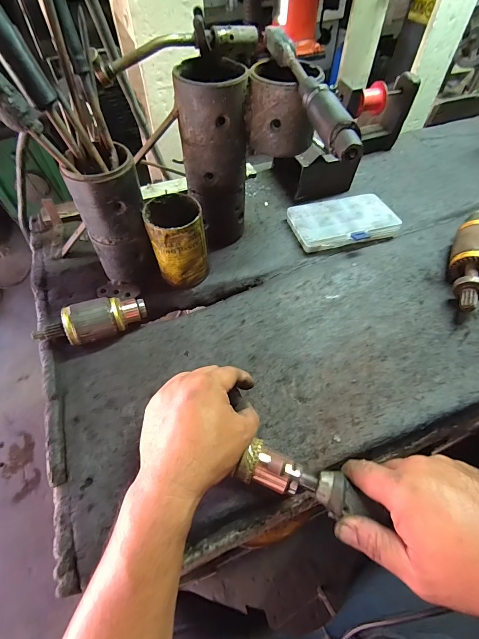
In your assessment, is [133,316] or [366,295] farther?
[366,295]

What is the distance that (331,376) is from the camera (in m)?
0.416

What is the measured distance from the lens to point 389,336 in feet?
1.462

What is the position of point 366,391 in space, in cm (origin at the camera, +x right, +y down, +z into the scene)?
(16.0, 9.0, 40.0)

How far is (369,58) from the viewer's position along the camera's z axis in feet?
3.250

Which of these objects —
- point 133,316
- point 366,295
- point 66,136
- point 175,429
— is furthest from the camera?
point 366,295

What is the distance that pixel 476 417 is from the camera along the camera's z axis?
1.378ft

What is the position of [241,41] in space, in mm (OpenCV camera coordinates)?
(3, -340, 389)

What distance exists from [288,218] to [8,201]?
5.455 feet

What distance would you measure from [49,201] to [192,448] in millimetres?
471

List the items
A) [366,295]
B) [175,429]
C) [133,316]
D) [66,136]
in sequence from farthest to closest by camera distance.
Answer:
[366,295], [133,316], [66,136], [175,429]

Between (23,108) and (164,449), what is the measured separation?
0.340m

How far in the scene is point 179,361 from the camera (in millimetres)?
422

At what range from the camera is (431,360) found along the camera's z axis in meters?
0.425

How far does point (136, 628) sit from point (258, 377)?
258mm

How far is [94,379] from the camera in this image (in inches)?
15.82

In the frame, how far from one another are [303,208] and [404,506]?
46.1 centimetres

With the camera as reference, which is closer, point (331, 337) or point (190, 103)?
point (190, 103)

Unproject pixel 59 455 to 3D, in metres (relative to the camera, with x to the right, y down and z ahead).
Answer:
(-0.197, 0.149, 0.348)

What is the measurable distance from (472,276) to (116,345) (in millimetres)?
503

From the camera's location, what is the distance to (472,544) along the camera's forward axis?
20.9cm

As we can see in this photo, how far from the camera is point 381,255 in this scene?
528 millimetres

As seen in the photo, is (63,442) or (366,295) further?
(366,295)
